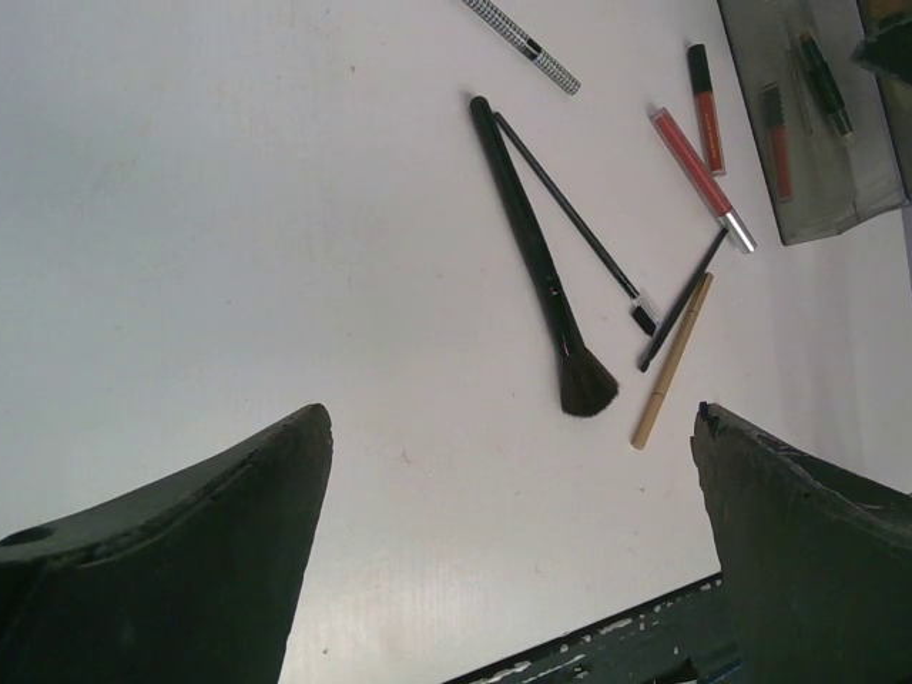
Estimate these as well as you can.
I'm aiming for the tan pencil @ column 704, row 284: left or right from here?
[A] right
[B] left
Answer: A
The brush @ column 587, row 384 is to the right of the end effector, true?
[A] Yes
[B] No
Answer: A
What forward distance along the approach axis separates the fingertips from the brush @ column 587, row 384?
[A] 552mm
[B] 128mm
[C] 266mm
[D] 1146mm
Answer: B
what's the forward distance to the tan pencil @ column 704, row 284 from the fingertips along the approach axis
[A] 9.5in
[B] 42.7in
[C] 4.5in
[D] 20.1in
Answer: A
